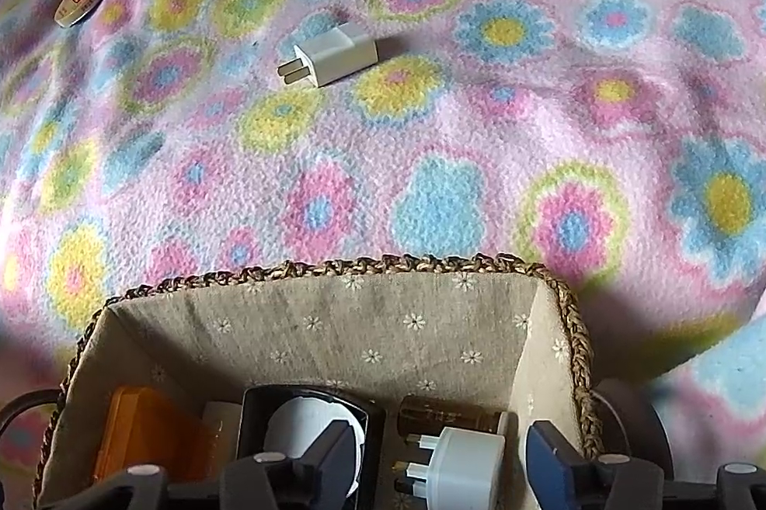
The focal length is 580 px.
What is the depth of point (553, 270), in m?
0.244
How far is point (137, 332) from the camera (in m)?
0.261
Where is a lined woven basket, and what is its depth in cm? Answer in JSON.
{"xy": [349, 313], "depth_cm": 24.8}
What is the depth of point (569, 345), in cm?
20.5
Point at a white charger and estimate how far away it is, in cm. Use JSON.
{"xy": [335, 54], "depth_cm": 30.0}
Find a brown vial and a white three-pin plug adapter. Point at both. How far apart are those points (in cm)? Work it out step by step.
Brown vial: at (447, 414), depth ≈ 27.1 cm
White three-pin plug adapter: at (464, 473), depth ≈ 23.5 cm
Gap in the image plane ≈ 1.9 cm
Depth gap = 27.1 − 23.5 = 3.6 cm
Total distance = √(gap in the image plane² + depth gap²) = √(1.9² + 3.6²) = 4.1 cm
